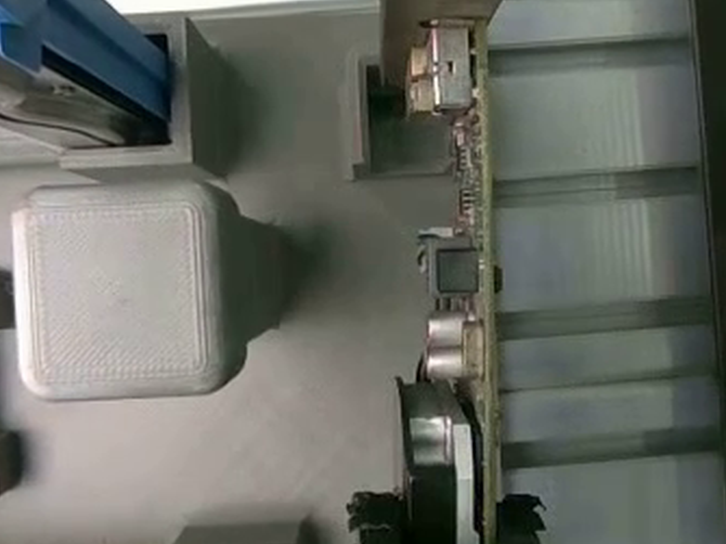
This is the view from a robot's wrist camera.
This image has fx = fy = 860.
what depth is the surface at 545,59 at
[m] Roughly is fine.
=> 0.25 m
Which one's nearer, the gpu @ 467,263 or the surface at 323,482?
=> the gpu @ 467,263
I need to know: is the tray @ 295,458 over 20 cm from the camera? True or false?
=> true
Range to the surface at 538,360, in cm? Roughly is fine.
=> 26 cm
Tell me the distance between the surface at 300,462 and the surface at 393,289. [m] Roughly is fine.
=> 0.06 m
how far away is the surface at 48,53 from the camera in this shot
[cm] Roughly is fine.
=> 15 cm
